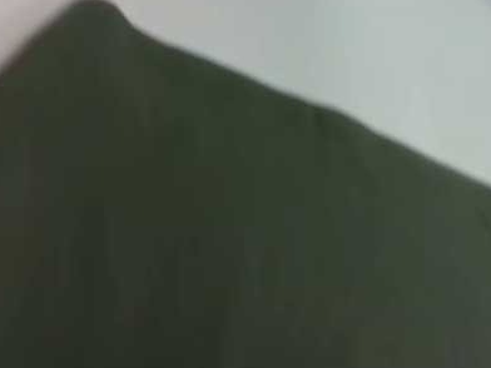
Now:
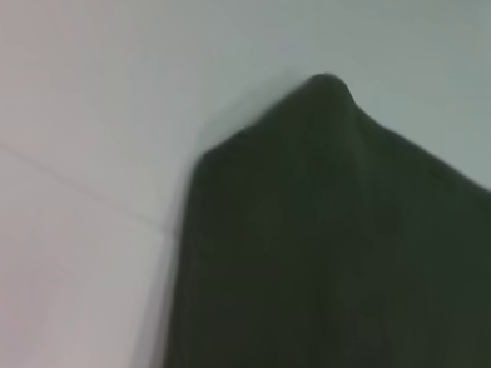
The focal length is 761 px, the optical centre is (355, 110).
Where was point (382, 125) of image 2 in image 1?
[163, 41]
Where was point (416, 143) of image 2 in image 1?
[204, 54]
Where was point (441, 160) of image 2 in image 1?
[232, 69]
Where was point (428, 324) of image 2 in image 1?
[212, 246]
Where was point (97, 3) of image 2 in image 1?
out of view
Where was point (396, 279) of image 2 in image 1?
[176, 208]
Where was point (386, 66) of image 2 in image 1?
out of view
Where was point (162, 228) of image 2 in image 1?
out of view
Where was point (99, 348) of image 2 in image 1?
out of view
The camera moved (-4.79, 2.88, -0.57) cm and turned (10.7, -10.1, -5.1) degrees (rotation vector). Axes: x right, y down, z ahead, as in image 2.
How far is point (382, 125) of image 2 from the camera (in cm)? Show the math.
Same point in image 1: (163, 41)
Lens distortion: small
With the camera's turn undone = (163, 41) rotated by (-10.7, 10.1, 5.1) degrees = (302, 173)
Parallax in x = 302 − 382 = -80 px
Pixels from centre = 302 − 355 = -53 px
Depth = (focal length × move right − pixels from centre × move ahead) / parallax = (761 × (-4.79) − (-53) × (-0.57)) / (-80) = (-3645.19 − 30.21) / (-80) = -3675.4 / (-80) = 45.9 cm
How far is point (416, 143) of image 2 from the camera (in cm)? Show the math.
Same point in image 1: (204, 54)
Lens distortion: small
With the camera's turn undone = (204, 54) rotated by (-10.7, 10.1, 5.1) degrees = (339, 189)
Parallax in x = 339 − 416 = -77 px
Pixels from centre = 339 − 355 = -16 px
Depth = (focal length × move right − pixels from centre × move ahead) / parallax = (761 × (-4.79) − (-16) × (-0.57)) / (-77) = (-3645.19 − 9.12) / (-77) = -3654.31 / (-77) = 47.5 cm
